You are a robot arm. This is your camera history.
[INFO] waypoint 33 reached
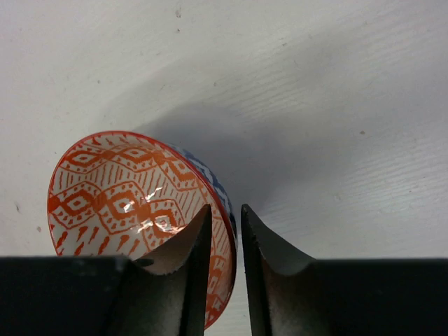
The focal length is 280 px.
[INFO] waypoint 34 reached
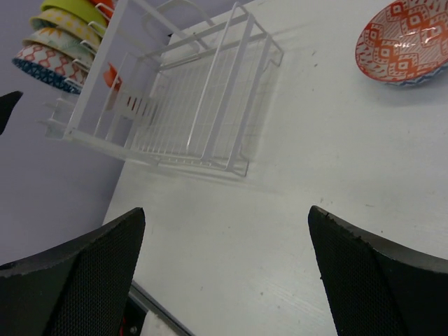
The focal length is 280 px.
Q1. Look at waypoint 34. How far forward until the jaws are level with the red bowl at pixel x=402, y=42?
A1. ~278 millimetres

